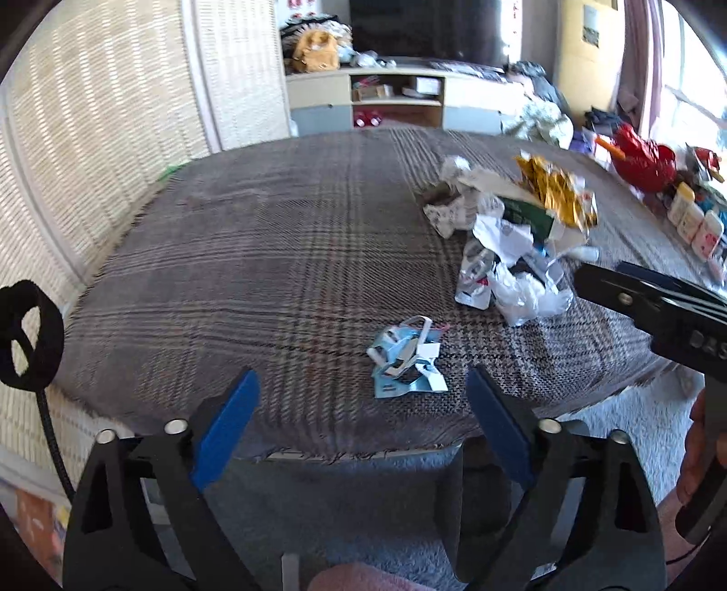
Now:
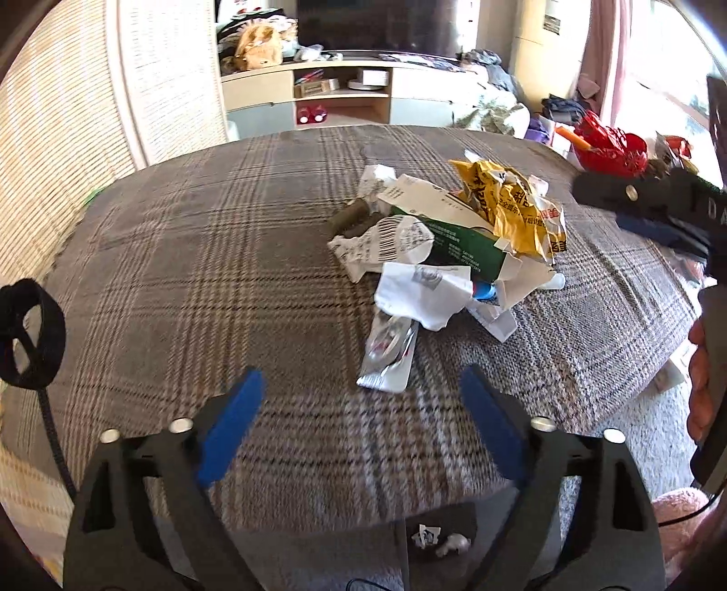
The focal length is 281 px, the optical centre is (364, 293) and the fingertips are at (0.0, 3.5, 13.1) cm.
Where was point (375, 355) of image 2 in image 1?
[467, 281]
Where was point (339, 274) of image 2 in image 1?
[431, 233]
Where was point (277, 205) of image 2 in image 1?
[371, 184]
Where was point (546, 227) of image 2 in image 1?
[581, 205]
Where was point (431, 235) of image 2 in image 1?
[503, 204]
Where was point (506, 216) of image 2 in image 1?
[553, 195]
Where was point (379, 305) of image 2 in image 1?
[474, 240]
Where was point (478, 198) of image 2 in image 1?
[533, 184]
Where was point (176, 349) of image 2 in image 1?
[296, 278]
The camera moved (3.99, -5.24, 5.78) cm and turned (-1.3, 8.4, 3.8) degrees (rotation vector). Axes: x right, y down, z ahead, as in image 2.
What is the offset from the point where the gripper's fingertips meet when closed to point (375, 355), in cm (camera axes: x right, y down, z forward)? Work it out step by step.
Match in image 1: (467, 281)
Lens distortion: small
Without the rotation = (467, 281) rotated by (1.3, -8.4, -3.8) degrees = (421, 270)
Shift in y = 270 − 355 = -85 px
Pixels from centre = 270 − 293 = -23 px
Depth = (focal length × move down − pixels from centre × move ahead) / shift = (281 × (-5.24) − (-23) × 5.78) / (-85) = (-1472.44 − (-132.94)) / (-85) = -1339.5 / (-85) = 15.8 cm
Right of the camera = (x − centre x) × depth / focal length = (375 − 364) × 15.8 / 281 = 0.6 cm
Down from the camera = (y − centre y) × depth / focal length = (355 − 293) × 15.8 / 281 = 3.5 cm
From the fingertips = (right, down, depth) − fingertips = (0.6, 3.5, 15.8) − (0.0, 3.5, 13.1) = (0.6, 0.0, 2.7) cm
Between the fingers? no
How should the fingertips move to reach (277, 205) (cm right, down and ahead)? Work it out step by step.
Match in image 1: (371, 184)
Lens distortion: too large to triangulate
Depth by eye ≈ 26.7 cm
Right of the camera ≈ -8.9 cm
Down from the camera ≈ -8.9 cm
From the fingertips = (right, down, depth) − fingertips = (-8.9, -8.9, 26.7) − (0.0, 3.5, 13.1) = (-8.9, -12.4, 13.6) cm
Between the fingers? no
